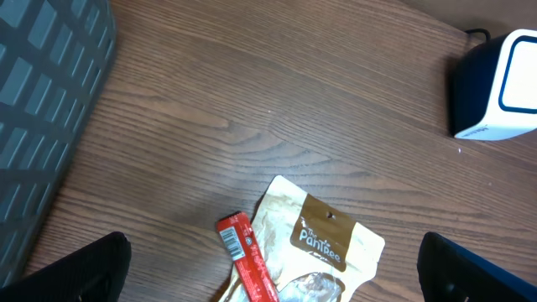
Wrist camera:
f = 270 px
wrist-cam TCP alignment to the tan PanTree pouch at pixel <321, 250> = right 6 centimeters and down 15 centimeters
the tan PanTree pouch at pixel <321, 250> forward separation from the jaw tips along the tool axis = 15 centimeters
